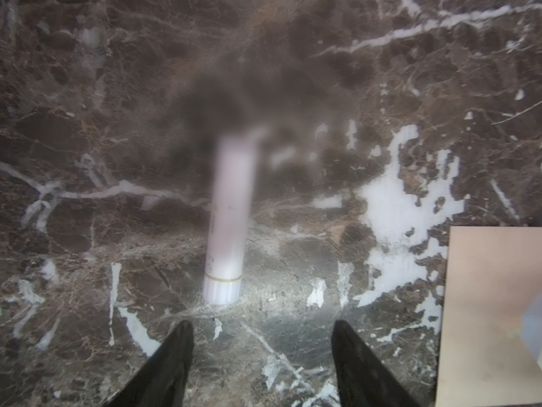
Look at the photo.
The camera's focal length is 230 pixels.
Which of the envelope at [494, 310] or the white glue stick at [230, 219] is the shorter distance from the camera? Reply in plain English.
Between the white glue stick at [230, 219] and the envelope at [494, 310], the nearer to the camera turns out to be the white glue stick.

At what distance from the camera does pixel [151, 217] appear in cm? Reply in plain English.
From the viewpoint of this photo, pixel [151, 217] is 15 cm away.

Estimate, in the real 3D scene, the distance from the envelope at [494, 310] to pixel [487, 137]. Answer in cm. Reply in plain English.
The distance of the envelope at [494, 310] from pixel [487, 137] is about 15 cm.

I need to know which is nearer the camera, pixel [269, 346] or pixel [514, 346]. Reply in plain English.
Between pixel [269, 346] and pixel [514, 346], the one closer to the camera is pixel [269, 346].

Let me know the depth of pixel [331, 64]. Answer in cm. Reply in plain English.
The camera depth at pixel [331, 64] is 16 cm.

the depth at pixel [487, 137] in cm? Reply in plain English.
The z-distance from the camera to pixel [487, 137] is 20 cm.

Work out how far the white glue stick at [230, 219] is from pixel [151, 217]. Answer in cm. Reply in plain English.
The segment joining the white glue stick at [230, 219] and pixel [151, 217] has a length of 6 cm.

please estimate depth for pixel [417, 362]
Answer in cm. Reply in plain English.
The picture puts pixel [417, 362] at a depth of 21 cm.

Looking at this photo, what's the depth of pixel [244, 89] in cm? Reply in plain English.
Looking through the camera, pixel [244, 89] is about 15 cm away.

